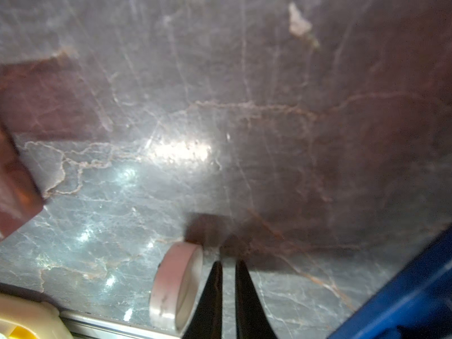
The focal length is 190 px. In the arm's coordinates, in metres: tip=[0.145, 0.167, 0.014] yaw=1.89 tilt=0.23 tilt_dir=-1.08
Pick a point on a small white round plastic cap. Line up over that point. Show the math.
Small white round plastic cap: pixel (173, 292)
Where the gripper would land: (226, 262)
Error right in the picture: about -0.016 m
Error up in the picture: about 0.011 m, after correcting for the viewing angle (in raw pixels, the point is below the landing spot)
Picture right, in the arm's axes = (cos(yaw), sin(yaw)) = (cos(1.89), sin(1.89)) = (-0.314, 0.949)
Picture up, in the arm's axes = (-sin(yaw), cos(yaw)) = (-0.949, -0.314)
Move = error right * picture right + error up * picture up = -0.016 * (-0.314, 0.949) + 0.011 * (-0.949, -0.314) = (-0.005, -0.019) m
New position = tip + move = (0.145, 0.167) + (-0.005, -0.019) = (0.140, 0.148) m
Distance to move = sqrt((-0.005)^2 + (-0.019)^2) = 0.01965 m
Lined up to begin with (within 0.02 m)? 0.01965 < 0.02, so yes
